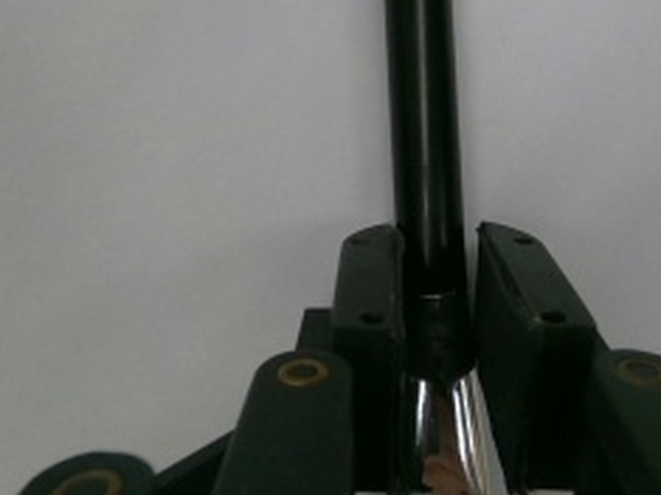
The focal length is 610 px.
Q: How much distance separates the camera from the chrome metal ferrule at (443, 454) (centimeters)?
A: Around 8.5 centimeters
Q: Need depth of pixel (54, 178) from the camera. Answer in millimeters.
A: Around 115 millimeters
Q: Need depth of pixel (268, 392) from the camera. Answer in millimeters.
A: Around 67 millimeters
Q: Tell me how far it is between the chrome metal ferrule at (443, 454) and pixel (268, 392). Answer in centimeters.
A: Around 3.2 centimeters
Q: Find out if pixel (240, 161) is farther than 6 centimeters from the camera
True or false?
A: True
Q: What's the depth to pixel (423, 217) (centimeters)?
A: Around 8.9 centimeters
